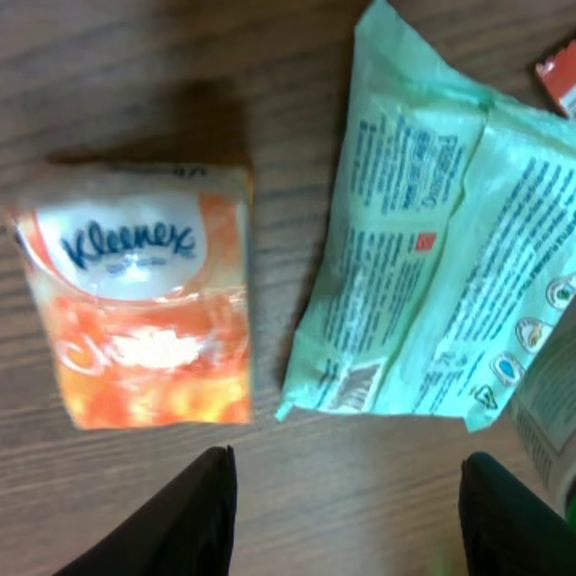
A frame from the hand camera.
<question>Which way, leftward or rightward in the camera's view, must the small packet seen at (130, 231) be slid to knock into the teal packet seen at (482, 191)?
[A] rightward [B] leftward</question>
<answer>[A]</answer>
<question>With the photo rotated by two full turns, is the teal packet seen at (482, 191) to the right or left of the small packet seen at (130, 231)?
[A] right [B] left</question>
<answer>[A]</answer>
